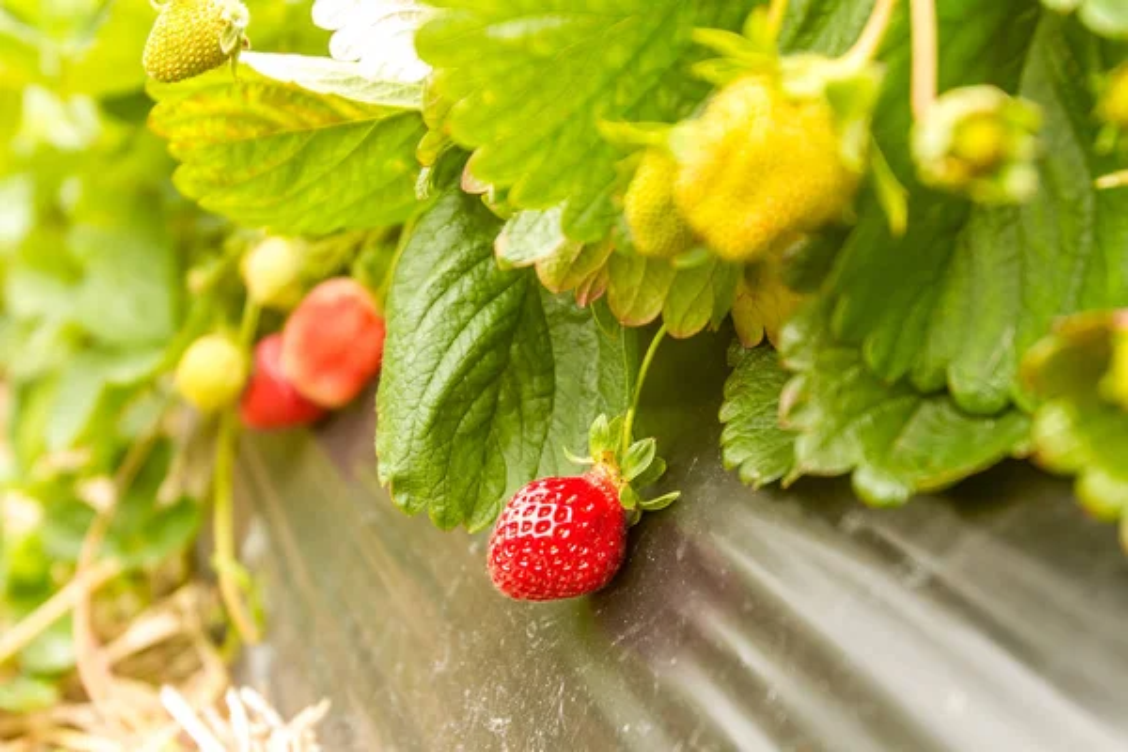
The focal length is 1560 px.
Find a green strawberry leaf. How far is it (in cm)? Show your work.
Position in the image: (986, 252)
Endpoints: (929, 391), (1053, 15)
Size in pixels = √((1053 − 929)² + (391 − 15)²) = 396 px
True size ≈ 7.3 cm
Distance = focal length × true size / size in pixels = 1560 × 7.3 / 396 = 28.8 cm
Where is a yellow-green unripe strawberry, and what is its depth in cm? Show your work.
Position in the image: (760, 170)
Endpoints: (681, 211), (835, 128)
Size in pixels = √((835 − 681)² + (211 − 128)²) = 175 px
True size ≈ 3.1 cm
Distance = focal length × true size / size in pixels = 1560 × 3.1 / 175 = 27.6 cm
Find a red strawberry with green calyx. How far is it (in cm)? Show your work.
Position in the image: (574, 521)
Endpoints: (501, 591), (655, 442)
Size in pixels = √((655 − 501)² + (591 − 442)²) = 214 px
True size ≈ 4.7 cm
Distance = focal length × true size / size in pixels = 1560 × 4.7 / 214 = 34.3 cm
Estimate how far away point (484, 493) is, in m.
0.369
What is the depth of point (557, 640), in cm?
36.1
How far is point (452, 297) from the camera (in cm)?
37.0
